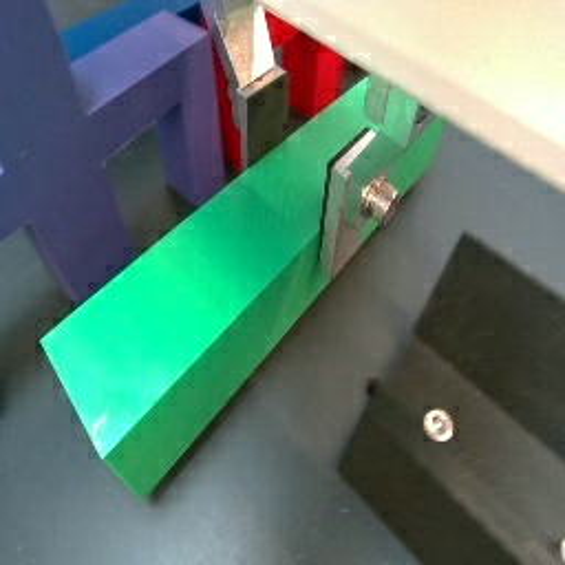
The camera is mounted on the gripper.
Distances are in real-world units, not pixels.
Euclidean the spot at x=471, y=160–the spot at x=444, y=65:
8.1 inches
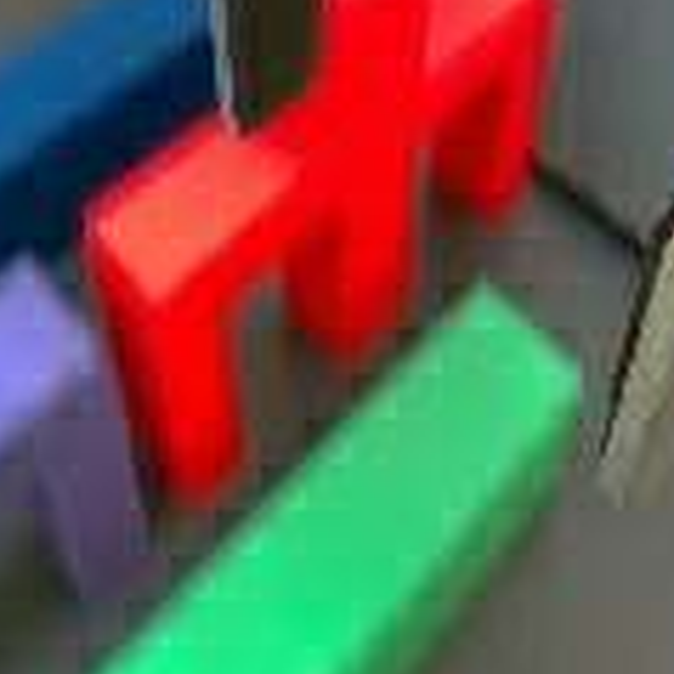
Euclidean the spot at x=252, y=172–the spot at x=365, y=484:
2.6 inches
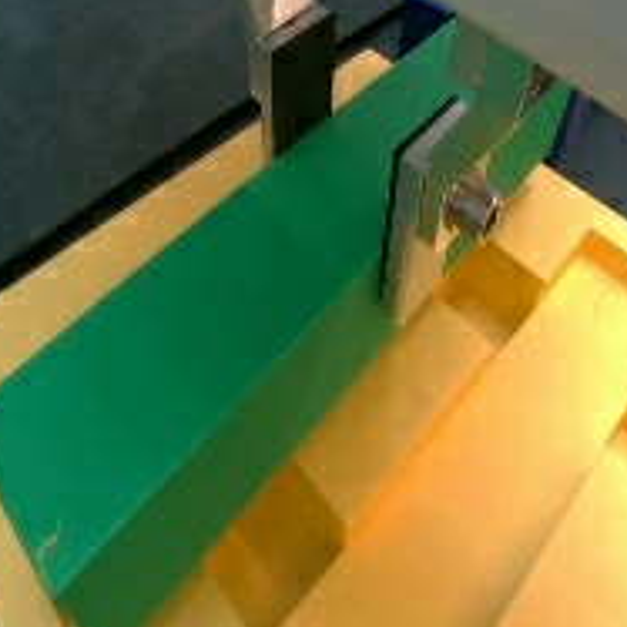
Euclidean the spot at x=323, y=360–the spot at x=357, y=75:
6.5 inches
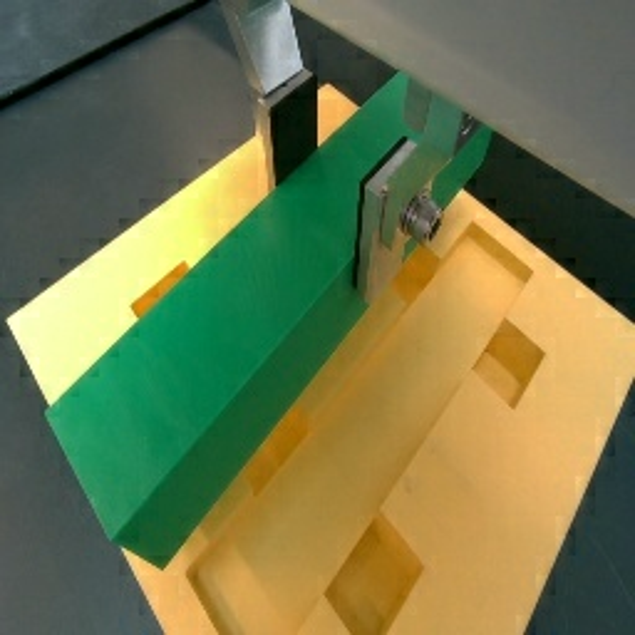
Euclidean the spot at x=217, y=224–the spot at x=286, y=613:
5.9 inches
